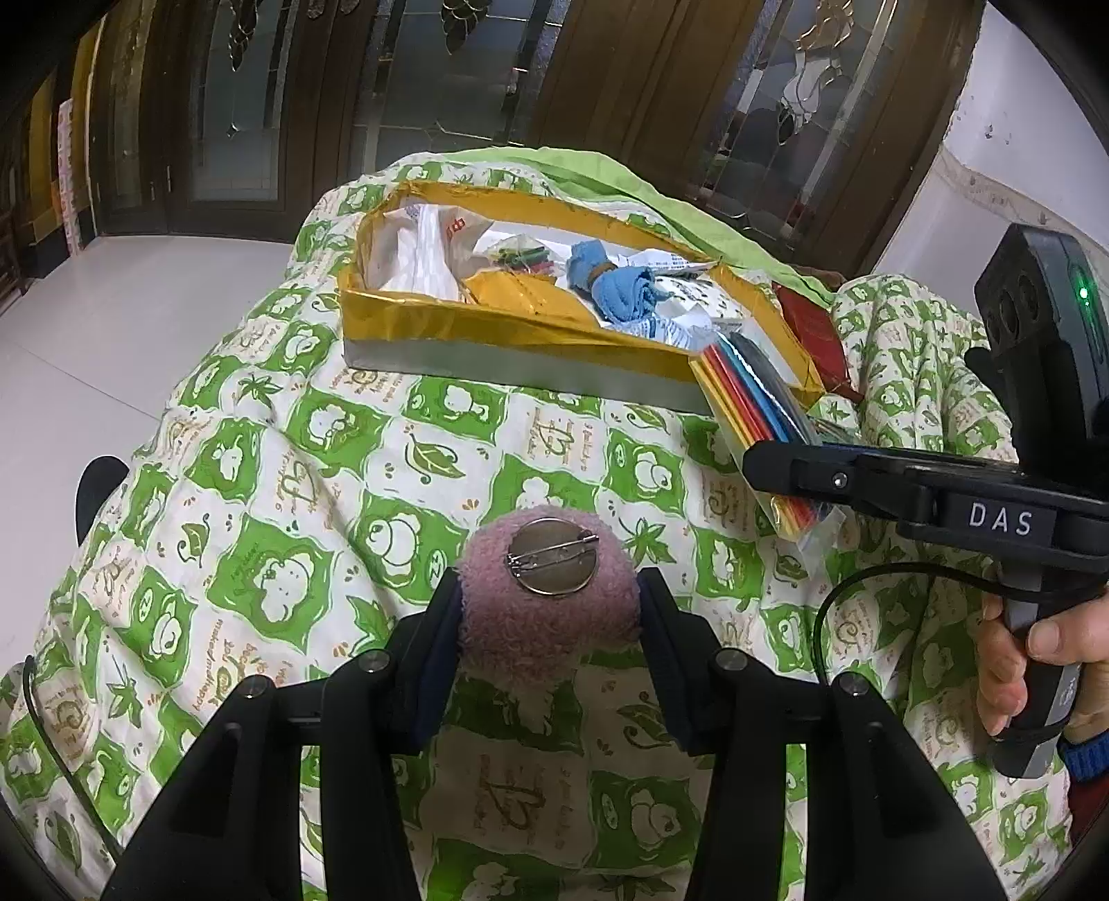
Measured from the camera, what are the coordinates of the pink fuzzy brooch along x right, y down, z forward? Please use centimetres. -0.1, 3.5, 9.8
